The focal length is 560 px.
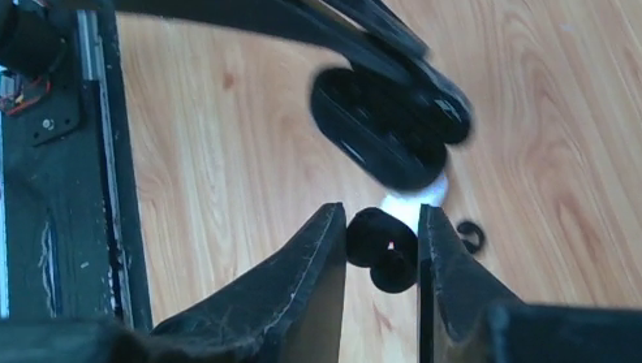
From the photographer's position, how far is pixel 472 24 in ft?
1.461

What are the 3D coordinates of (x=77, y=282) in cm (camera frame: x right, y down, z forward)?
(-22.3, 9.3, 55.8)

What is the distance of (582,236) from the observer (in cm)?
37.7

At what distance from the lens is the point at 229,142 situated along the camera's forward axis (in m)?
0.521

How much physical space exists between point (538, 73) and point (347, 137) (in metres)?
0.256

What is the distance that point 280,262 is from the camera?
10.5cm

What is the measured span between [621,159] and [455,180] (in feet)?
0.402

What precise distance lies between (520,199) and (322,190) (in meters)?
0.162

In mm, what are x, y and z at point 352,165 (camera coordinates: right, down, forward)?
(27, -13, 465)

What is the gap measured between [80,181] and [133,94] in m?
0.100

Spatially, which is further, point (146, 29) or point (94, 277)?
point (146, 29)

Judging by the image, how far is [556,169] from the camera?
39.4cm

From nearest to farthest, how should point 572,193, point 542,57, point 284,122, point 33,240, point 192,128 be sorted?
point 572,193, point 542,57, point 284,122, point 192,128, point 33,240

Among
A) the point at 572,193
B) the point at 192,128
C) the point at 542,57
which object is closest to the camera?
the point at 572,193

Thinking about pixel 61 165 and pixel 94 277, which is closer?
pixel 94 277

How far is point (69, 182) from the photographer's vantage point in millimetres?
588

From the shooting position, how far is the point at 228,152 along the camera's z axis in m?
0.519

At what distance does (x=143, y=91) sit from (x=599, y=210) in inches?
17.18

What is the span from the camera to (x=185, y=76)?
22.04 inches

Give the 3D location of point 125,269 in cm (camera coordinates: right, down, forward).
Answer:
(-17.5, 8.0, 54.3)

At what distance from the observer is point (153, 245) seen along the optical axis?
1.744 ft

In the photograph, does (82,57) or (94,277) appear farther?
(82,57)

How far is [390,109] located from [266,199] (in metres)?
0.287
